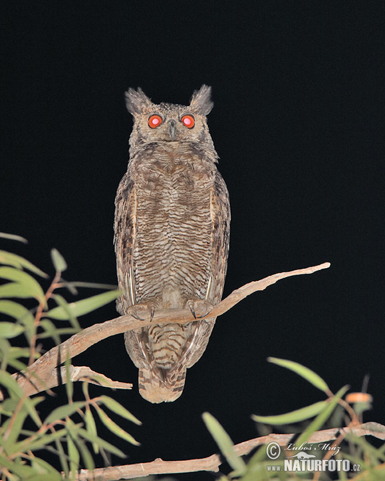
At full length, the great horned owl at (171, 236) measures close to 1.7 feet.
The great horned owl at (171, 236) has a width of 0.6 feet.
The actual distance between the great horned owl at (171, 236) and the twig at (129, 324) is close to 0.7 feet.
